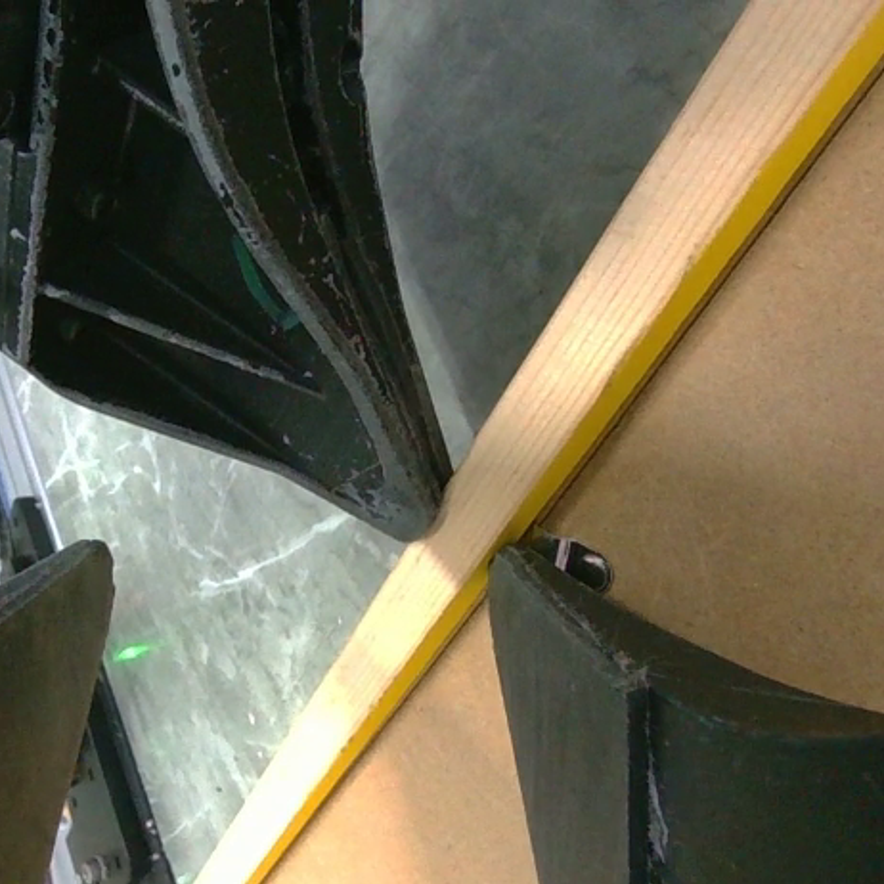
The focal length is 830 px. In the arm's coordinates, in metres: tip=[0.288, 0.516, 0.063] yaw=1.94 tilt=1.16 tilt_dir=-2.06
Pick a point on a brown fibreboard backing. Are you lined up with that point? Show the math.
Brown fibreboard backing: pixel (850, 496)
Spot straight below the gripper: (433, 539)
Error right in the picture ~ 0.075 m
Error up in the picture ~ 0.018 m
Picture right, in the arm's axes = (cos(yaw), sin(yaw)) = (cos(1.94), sin(1.94)) = (-0.361, 0.933)
Picture up, in the arm's axes = (-sin(yaw), cos(yaw)) = (-0.933, -0.361)
Move = error right * picture right + error up * picture up = 0.075 * (-0.361, 0.933) + 0.018 * (-0.933, -0.361) = (-0.044, 0.063) m
Goal = tip + move = (0.288, 0.516) + (-0.044, 0.063) = (0.244, 0.579) m
Distance to move = sqrt((-0.044)**2 + 0.063**2) = 0.077 m
Lined up (within 0.02 m)? 0.077 >= 0.02, so no
